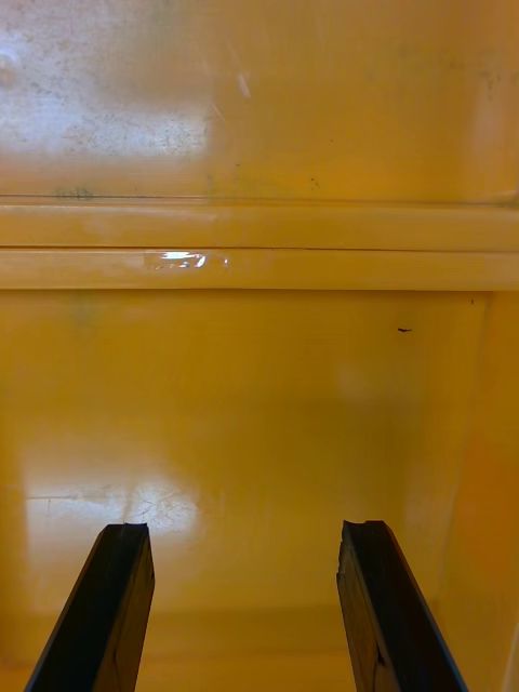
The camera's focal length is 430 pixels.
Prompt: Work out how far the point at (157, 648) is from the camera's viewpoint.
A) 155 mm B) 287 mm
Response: B

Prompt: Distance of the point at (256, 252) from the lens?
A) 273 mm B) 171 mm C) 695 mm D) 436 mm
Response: B

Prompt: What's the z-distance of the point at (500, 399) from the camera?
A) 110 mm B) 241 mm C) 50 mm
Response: B

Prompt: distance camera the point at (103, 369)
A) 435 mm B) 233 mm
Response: B

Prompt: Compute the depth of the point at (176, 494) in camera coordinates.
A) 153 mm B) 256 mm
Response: B

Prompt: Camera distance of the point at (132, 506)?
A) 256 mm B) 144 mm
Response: A

